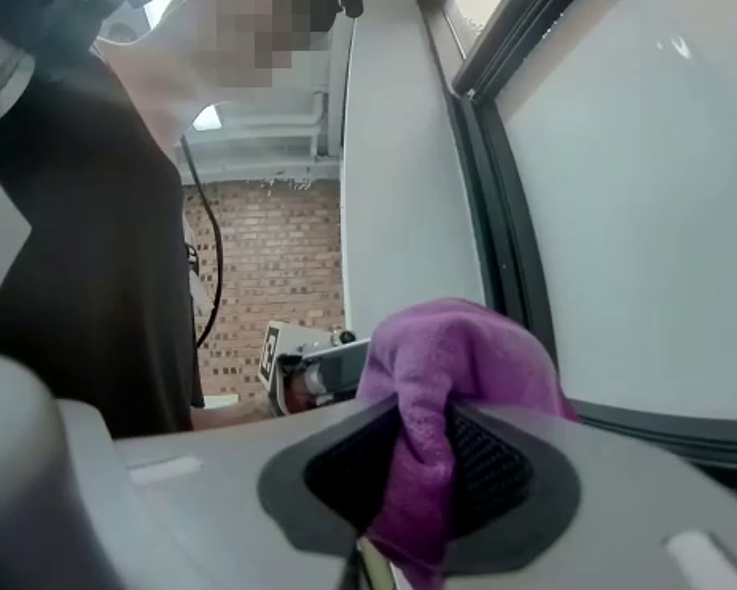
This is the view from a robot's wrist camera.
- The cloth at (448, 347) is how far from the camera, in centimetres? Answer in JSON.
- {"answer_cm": 9.6}
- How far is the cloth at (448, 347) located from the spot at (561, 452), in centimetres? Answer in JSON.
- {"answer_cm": 5.7}
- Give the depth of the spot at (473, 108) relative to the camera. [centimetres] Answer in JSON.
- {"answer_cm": 44.5}
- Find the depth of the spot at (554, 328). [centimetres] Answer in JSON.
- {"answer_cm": 37.8}
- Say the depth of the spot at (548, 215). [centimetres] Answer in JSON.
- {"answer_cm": 36.7}
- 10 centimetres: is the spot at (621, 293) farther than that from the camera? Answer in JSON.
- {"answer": true}
